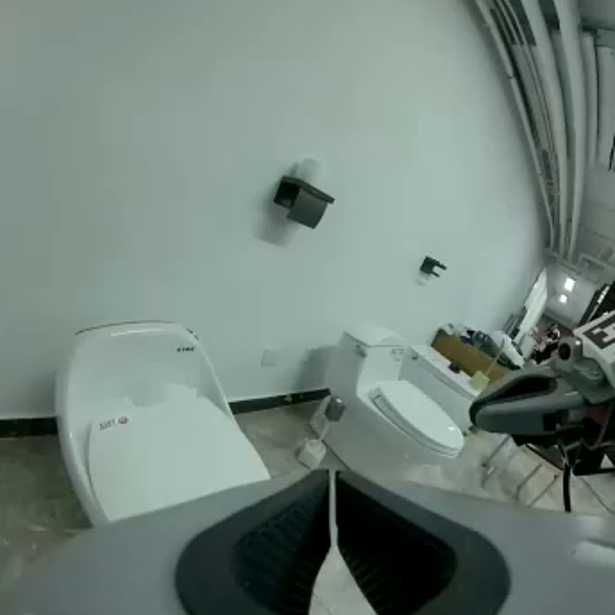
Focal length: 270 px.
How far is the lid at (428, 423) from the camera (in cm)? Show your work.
Real size ≈ 46.4 cm
Edges: (379, 384), (460, 449)
Size in the image = √((460 - 379)² + (449 - 384)²) = 104 px
Depth = focal length × real size / size in the image = 270 × 46.4 / 104 = 120.5 cm
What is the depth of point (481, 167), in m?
1.57
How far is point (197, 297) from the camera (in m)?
0.91
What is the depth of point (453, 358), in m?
2.30
